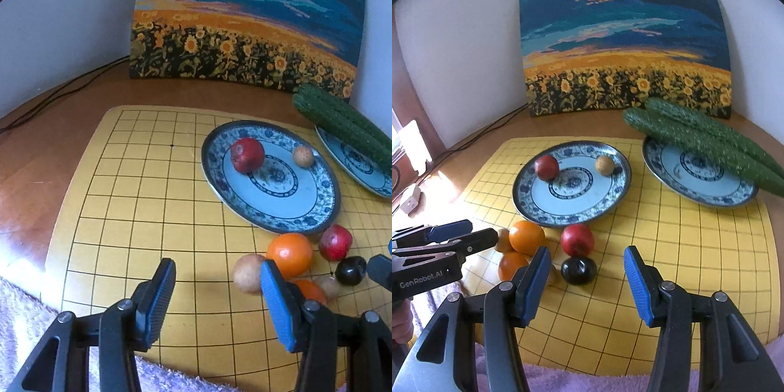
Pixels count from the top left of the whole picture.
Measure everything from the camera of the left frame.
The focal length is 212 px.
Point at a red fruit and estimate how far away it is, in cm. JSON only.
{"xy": [247, 150], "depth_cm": 17.8}
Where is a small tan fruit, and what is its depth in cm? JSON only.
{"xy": [303, 156], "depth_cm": 20.8}
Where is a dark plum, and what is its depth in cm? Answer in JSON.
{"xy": [351, 270], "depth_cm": 13.8}
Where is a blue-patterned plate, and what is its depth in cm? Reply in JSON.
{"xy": [325, 212], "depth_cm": 18.4}
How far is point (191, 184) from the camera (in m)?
0.184
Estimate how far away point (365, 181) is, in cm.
23.9
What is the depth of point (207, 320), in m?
0.125
